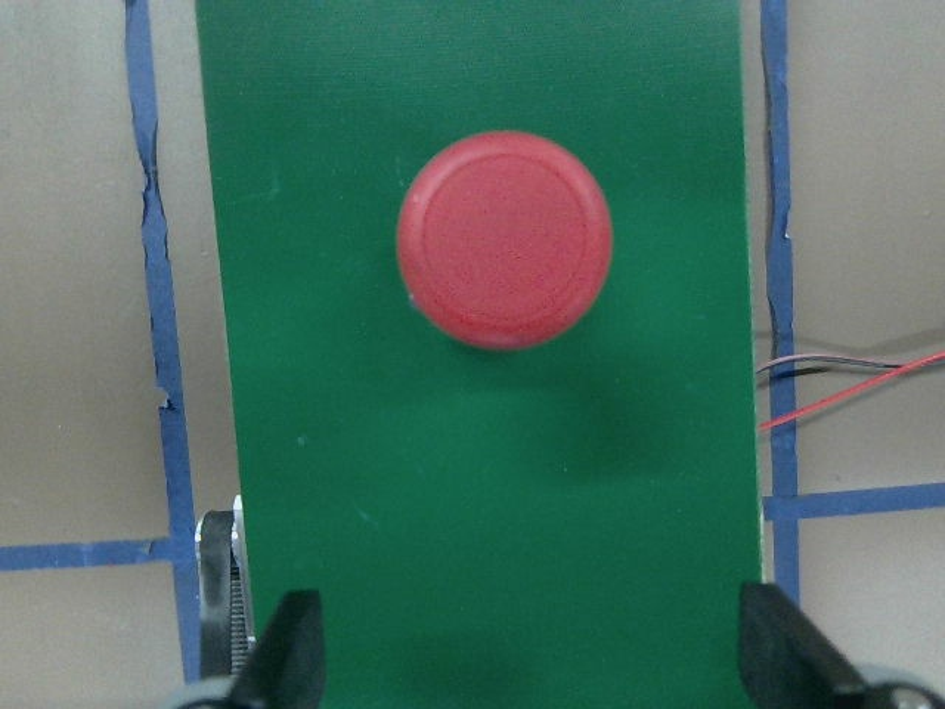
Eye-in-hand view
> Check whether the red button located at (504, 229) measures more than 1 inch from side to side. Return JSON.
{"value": true}
